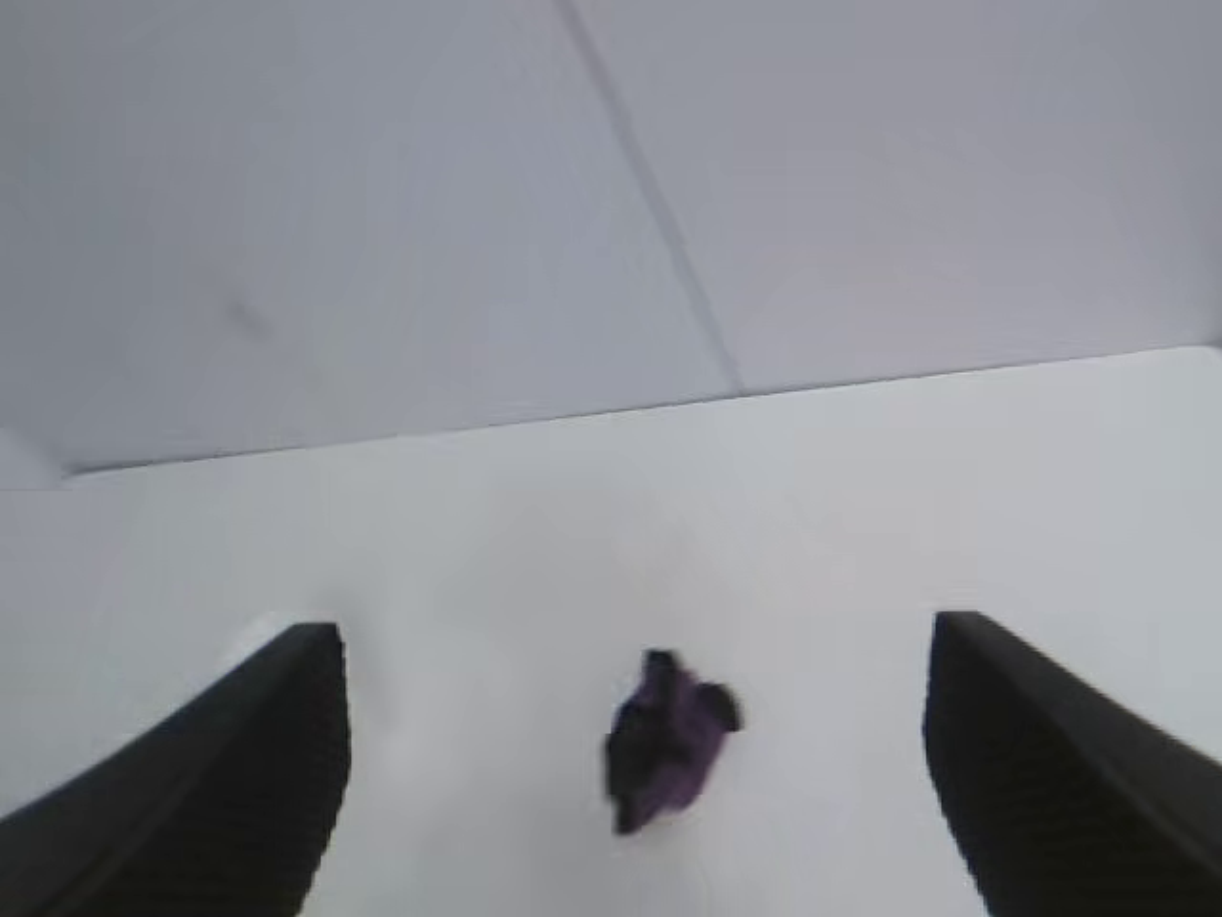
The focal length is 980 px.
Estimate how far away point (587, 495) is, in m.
0.82
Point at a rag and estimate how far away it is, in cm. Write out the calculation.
Pixel: (665, 742)
Opposite edges: (613, 824), (700, 678)
Apparent size = √((700 - 613)² + (824 - 678)²) = 170 px
True size ≈ 10.6 cm
Distance from the camera = focal length × true size / apparent size = 980 × 10.6 / 170 = 61.1 cm
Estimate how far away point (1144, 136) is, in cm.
59.1
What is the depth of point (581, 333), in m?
0.79
